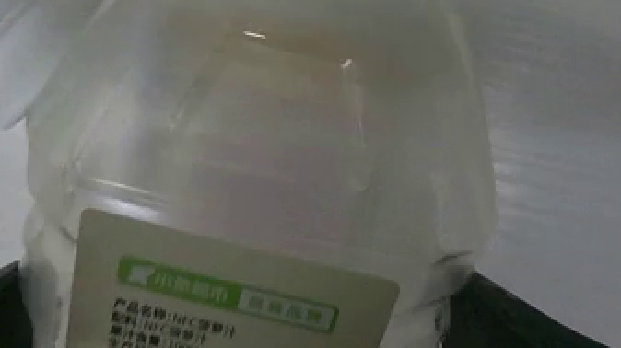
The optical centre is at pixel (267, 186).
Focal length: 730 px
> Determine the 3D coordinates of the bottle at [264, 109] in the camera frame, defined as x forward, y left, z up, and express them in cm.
(11.3, 0.0, 1.2)
